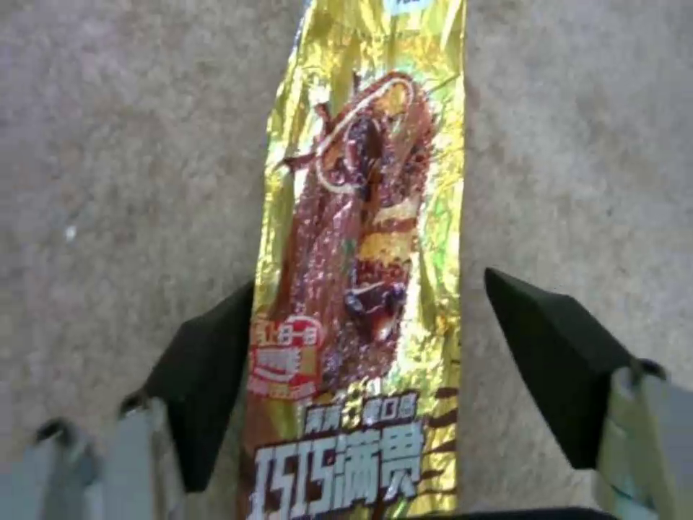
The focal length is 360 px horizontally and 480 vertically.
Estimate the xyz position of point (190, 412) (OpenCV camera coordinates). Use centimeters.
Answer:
(-3.7, 2.8, 8.4)

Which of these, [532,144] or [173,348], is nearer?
[173,348]

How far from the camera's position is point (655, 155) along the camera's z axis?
0.162 metres

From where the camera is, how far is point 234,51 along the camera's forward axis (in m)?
0.138

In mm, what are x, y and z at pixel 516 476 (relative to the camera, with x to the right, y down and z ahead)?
(65, 63, 136)

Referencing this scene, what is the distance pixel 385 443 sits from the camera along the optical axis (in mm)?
118

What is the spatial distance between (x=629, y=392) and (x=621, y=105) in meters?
0.126

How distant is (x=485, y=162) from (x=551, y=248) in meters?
0.038

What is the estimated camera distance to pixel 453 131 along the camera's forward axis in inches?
5.31

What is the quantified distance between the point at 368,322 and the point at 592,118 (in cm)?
12.6

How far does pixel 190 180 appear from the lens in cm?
13.0

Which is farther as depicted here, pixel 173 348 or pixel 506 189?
pixel 506 189

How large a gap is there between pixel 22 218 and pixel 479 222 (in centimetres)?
16.6

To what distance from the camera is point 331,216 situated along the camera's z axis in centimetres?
12.5

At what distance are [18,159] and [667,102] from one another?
26.8cm

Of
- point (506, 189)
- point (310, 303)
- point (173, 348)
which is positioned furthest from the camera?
point (506, 189)

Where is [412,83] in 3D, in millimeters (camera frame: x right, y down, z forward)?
(24, -48, 133)

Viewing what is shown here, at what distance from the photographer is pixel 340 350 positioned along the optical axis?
4.70 inches

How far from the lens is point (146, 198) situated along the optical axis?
0.415ft

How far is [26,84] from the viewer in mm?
125

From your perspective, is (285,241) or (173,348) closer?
(173,348)

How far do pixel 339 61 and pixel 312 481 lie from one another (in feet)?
0.358

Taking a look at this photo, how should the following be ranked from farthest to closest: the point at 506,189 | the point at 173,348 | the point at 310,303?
the point at 506,189 > the point at 310,303 > the point at 173,348
